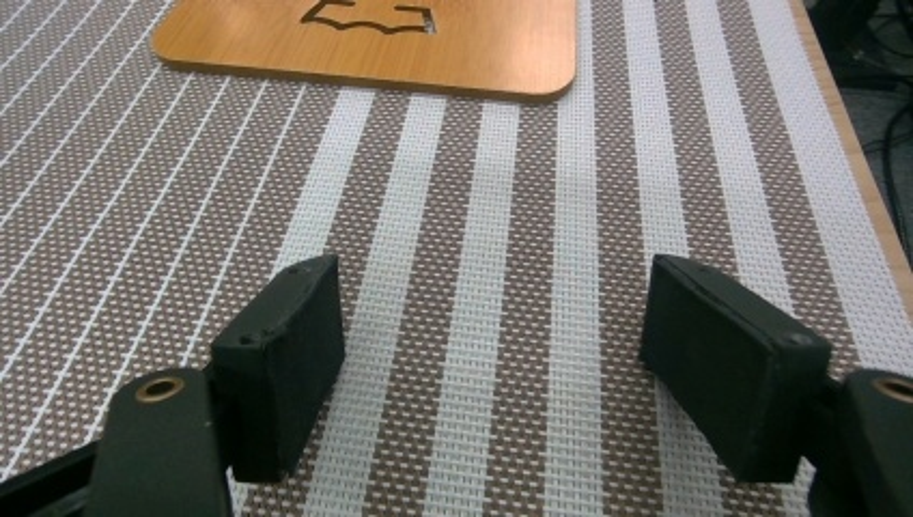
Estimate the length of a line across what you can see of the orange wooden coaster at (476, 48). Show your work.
Real span ≈ 13.7 cm
Opposite edges: (156, 50), (573, 50)
Apparent span = 573 - 156 = 417 px
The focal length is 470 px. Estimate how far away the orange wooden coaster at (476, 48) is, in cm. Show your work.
Distance = focal length * real span / apparent span = 470 * 13.7 / 417 = 15.4 cm
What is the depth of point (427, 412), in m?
0.098
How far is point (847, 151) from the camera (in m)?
0.135
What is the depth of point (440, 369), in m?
0.103
